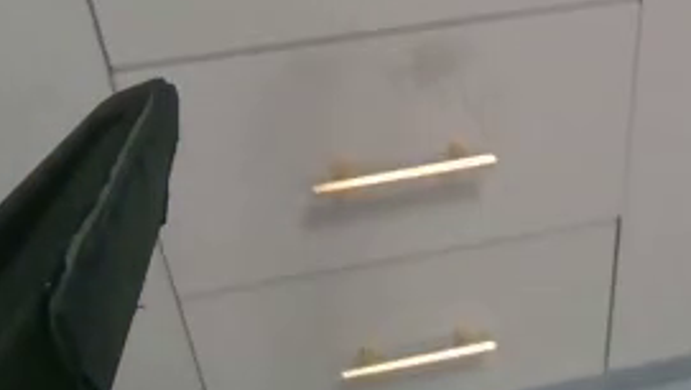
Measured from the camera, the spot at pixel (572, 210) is 30.5 inches away.
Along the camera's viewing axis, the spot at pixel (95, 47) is 23.9 inches out.
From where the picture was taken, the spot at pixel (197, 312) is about 30.5 inches away.
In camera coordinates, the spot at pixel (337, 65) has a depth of 25.3 inches.
